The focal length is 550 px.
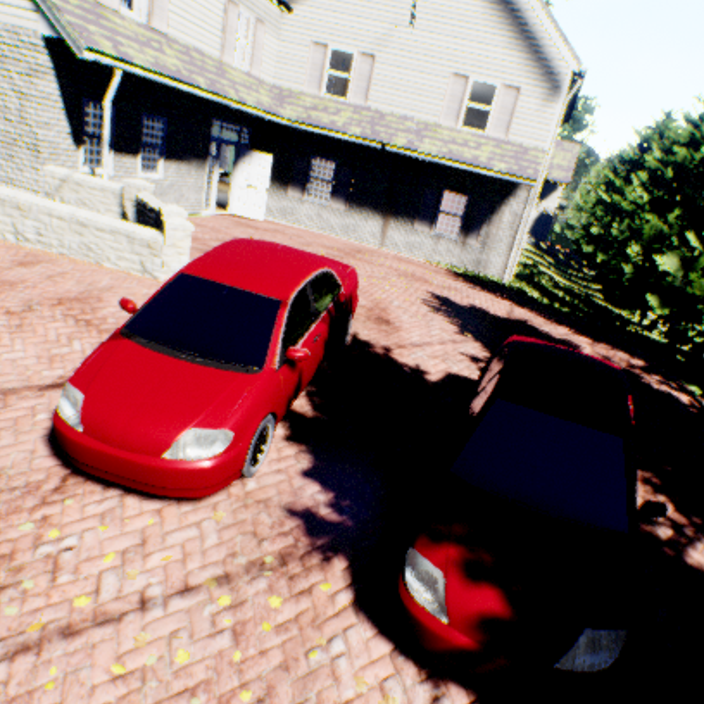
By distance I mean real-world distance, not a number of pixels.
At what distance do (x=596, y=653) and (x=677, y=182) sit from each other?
84.7 feet

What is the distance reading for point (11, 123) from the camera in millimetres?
12830

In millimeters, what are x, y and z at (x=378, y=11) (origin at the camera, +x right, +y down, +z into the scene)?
(996, -11113, 19319)

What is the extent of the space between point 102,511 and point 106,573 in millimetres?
753

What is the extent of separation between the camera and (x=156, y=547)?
497 cm

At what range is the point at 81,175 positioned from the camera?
12.8 metres

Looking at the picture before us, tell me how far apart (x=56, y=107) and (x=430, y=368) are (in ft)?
33.0

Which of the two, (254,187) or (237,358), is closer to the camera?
(237,358)

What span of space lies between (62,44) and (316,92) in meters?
9.63

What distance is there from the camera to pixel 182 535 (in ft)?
16.8

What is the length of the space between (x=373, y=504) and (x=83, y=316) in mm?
5103

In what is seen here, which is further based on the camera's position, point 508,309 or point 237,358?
point 508,309

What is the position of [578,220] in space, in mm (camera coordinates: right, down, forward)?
(29502, -16764, 70837)

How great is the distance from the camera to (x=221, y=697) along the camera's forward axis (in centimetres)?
383

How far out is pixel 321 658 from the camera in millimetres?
4188

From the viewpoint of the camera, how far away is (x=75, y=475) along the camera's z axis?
5650mm

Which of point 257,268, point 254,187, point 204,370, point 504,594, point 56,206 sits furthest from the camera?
point 254,187

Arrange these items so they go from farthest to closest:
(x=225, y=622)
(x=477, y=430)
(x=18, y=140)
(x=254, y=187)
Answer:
1. (x=254, y=187)
2. (x=18, y=140)
3. (x=477, y=430)
4. (x=225, y=622)

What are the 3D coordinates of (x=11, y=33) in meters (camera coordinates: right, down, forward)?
(-6.73, -6.27, 12.31)

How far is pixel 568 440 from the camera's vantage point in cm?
490

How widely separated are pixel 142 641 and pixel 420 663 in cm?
217

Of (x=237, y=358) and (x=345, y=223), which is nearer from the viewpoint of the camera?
(x=237, y=358)

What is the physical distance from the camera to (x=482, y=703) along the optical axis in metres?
3.99
